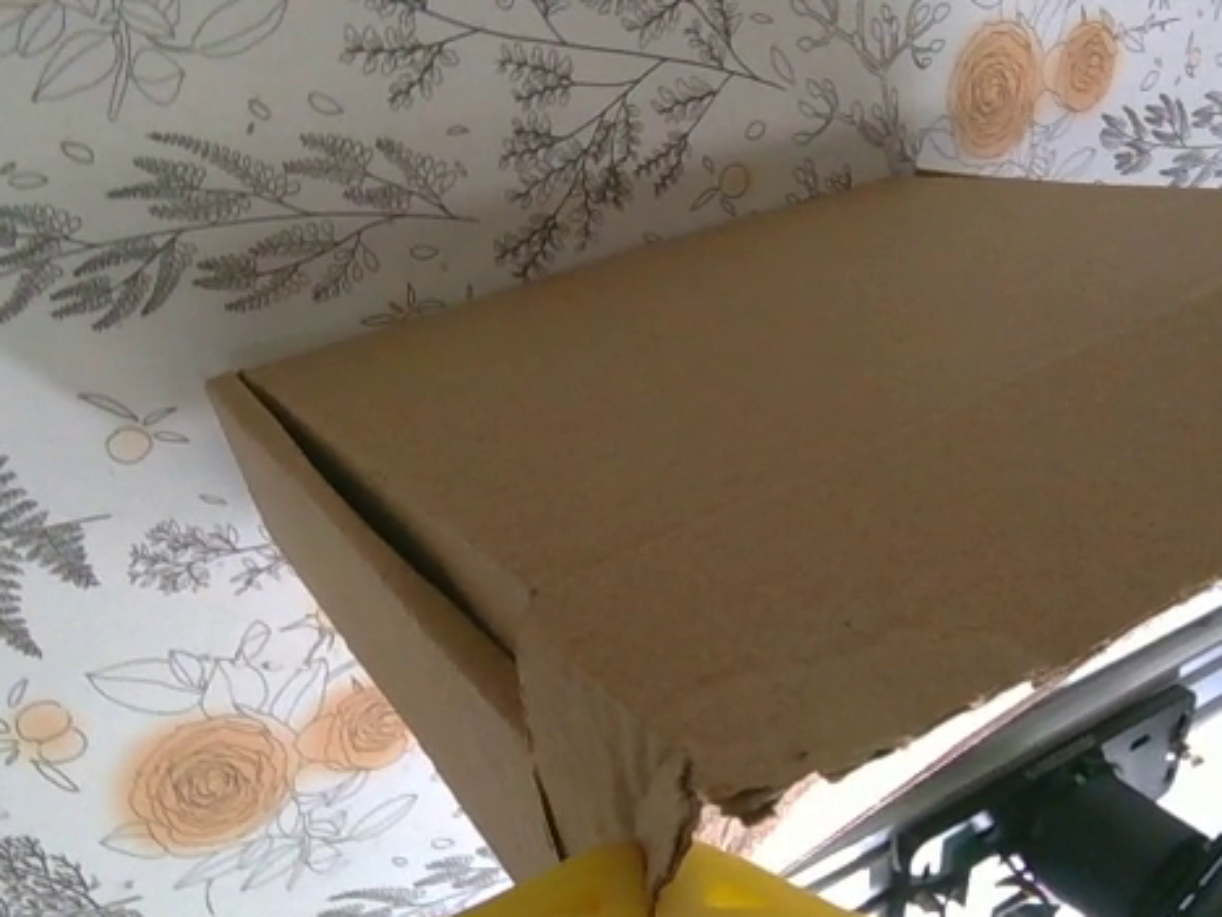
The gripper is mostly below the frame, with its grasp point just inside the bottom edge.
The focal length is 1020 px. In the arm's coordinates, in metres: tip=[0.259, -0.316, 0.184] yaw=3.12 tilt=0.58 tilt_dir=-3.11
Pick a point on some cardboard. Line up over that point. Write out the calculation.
Cardboard: pixel (674, 523)
Going straight down, the gripper lands at: (549, 781)
Offset right in the image ≈ 0.022 m
Offset up in the image ≈ 0.021 m
Image right, in the arm's axes = (cos(yaw), sin(yaw)) = (cos(3.12), sin(3.12)) = (-1.000, 0.022)
Image up, in the arm's axes = (-sin(yaw), cos(yaw)) = (-0.022, -1.000)
Move = offset right · image right + offset up · image up = 0.022 · (-1.000, 0.022) + 0.021 · (-0.022, -1.000) = (-0.022, -0.021) m
Target = tip + move = (0.259, -0.316) + (-0.022, -0.021) = (0.237, -0.337) m
Distance to move = √((-0.022)² + (-0.021)²) = 0.030 m
Already lined up (within 0.02 m)? 0.030 ≥ 0.02, so no
